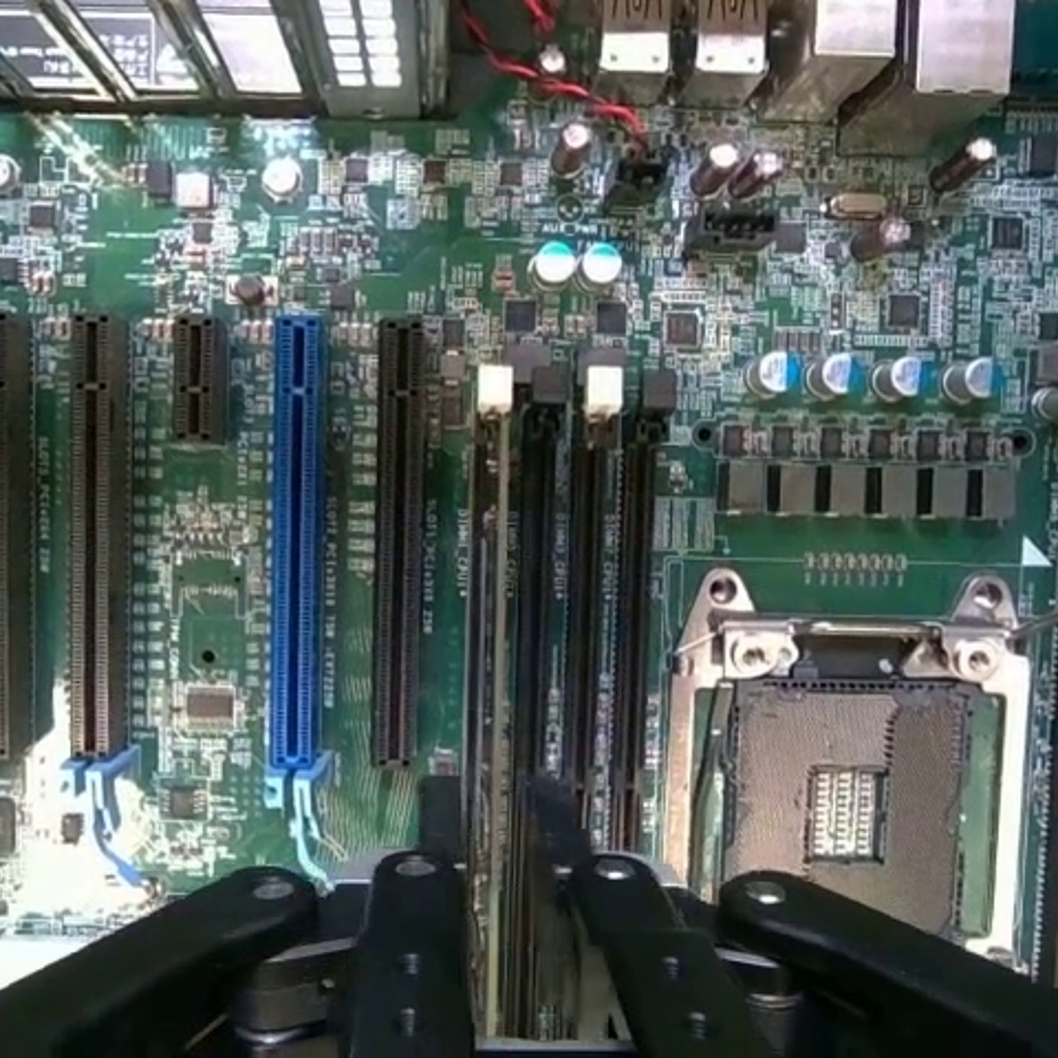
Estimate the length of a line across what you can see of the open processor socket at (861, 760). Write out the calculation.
True size ~ 7.6 cm
Edge pixels: (668, 750), (1023, 769)
Size in pixels = sqrt((1023 - 668)**2 + (769 - 750)**2) = 356 px
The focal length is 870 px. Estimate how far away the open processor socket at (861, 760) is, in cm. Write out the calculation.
Distance = focal length * true size / size in pixels = 870 * 7.6 / 356 = 18.6 cm
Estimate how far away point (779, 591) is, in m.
0.182
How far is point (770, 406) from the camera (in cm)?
18.0
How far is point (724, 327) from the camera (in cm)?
17.9
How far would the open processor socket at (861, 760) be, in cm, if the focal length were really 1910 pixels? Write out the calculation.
Distance = focal length * true size / size in pixels = 1910 * 7.6 / 356 = 40.8 cm
